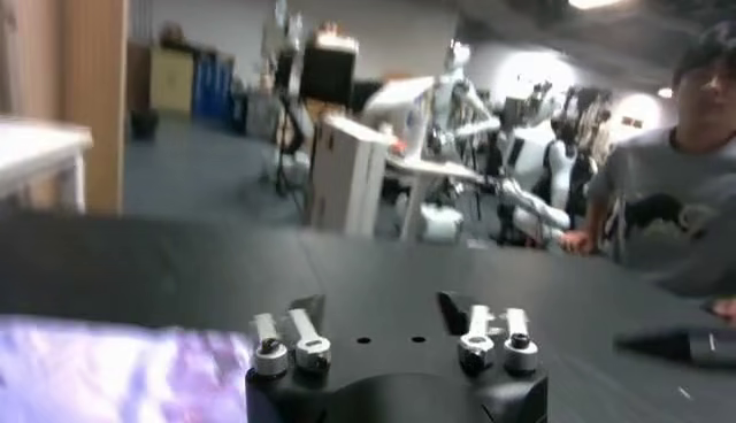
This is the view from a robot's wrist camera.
As the crow flies, the surface at (654, 56) to the surface at (198, 266) is 802 cm.
In camera coordinates, the surface at (198, 266) has a depth of 45 cm.
Taking the surface at (235, 351) as the reference, the surface at (590, 275) is farther away by 38 cm.
The distance from the camera to the surface at (622, 301) comes out to 60 cm.
The surface at (429, 206) lies at roughly 309 cm from the camera.
In terms of distance to the camera, between the surface at (137, 213) and the surface at (654, 56) the larger belongs to the surface at (654, 56).
